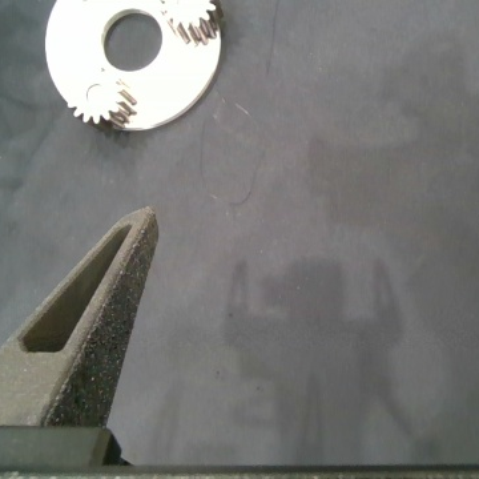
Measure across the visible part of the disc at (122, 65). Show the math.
Physical size ≈ 13.3 cm
Edge pixels: (48, 65), (217, 65)
Apparent size = 217 - 48 = 169 px
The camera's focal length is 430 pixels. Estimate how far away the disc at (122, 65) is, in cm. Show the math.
Distance = focal length * physical size / apparent size = 430 * 13.3 / 169 = 33.8 cm
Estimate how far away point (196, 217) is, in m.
0.332
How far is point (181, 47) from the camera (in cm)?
32.9
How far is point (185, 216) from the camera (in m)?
0.332
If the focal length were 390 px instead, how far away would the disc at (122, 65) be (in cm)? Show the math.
Distance = focal length * physical size / apparent size = 390 * 13.3 / 169 = 30.7 cm
